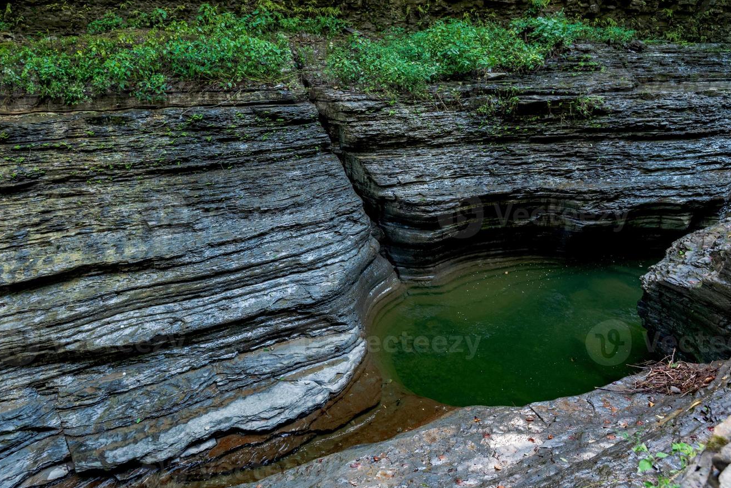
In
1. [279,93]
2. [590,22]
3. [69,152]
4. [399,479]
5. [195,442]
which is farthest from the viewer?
[590,22]

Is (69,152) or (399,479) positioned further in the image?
(69,152)

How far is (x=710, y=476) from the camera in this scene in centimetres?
209

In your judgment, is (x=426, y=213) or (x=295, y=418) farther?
(x=426, y=213)

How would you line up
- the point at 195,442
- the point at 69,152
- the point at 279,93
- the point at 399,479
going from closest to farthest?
the point at 399,479 < the point at 195,442 < the point at 69,152 < the point at 279,93

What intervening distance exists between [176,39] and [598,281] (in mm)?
8731

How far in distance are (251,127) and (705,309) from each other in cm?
671

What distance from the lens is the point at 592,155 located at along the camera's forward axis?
772 centimetres

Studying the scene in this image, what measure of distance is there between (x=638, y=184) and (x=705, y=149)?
154 centimetres

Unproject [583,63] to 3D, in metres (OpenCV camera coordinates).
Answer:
(4.37, -3.65, 8.34)

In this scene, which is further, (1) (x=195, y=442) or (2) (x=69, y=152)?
(2) (x=69, y=152)

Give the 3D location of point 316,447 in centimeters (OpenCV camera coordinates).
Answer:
(-60, 244, 498)

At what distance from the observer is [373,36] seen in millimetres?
9643

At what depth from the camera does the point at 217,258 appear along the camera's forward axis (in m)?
5.64

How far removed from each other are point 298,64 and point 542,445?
24.3ft

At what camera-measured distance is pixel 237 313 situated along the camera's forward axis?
5.42 m

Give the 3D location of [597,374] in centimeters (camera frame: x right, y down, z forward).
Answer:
(307, 173, 563)

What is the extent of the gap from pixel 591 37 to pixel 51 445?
486 inches

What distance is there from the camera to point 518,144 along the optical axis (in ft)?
25.3

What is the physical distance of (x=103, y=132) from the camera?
19.3 ft

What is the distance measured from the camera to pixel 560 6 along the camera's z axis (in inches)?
412

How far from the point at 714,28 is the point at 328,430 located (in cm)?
1350

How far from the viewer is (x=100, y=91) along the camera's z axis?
6.11 metres
